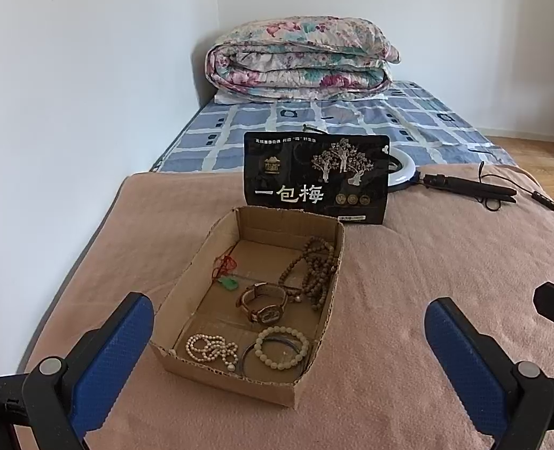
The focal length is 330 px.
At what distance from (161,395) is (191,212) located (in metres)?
0.35

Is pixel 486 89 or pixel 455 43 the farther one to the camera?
pixel 486 89

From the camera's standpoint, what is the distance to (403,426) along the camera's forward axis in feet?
0.89

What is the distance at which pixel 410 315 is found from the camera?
1.273 ft

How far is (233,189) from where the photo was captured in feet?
2.15

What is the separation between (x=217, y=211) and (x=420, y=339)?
406 mm

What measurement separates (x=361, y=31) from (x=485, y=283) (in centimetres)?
101.8

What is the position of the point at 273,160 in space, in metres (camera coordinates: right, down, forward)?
(-0.006, -0.104, 0.527)

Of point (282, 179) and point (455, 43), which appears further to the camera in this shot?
point (455, 43)

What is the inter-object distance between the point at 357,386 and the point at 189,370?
175 millimetres

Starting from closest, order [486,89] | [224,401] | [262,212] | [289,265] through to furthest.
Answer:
[224,401], [289,265], [262,212], [486,89]

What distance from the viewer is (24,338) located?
1.141 feet

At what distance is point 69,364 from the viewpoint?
2.81 inches

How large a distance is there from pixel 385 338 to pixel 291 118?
82.4 cm

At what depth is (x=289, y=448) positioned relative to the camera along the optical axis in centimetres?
26.8

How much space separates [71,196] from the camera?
0.49 m

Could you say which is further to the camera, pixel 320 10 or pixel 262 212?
pixel 320 10

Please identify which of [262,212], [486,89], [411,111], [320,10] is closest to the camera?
[262,212]

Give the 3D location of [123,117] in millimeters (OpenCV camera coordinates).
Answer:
(-345, -236, 651)

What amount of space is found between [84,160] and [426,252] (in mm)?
611

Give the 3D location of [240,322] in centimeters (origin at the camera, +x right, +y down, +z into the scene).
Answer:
(-4.6, 12.1, 39.2)

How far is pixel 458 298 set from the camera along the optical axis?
398 mm

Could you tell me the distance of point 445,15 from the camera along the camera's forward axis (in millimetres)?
1339
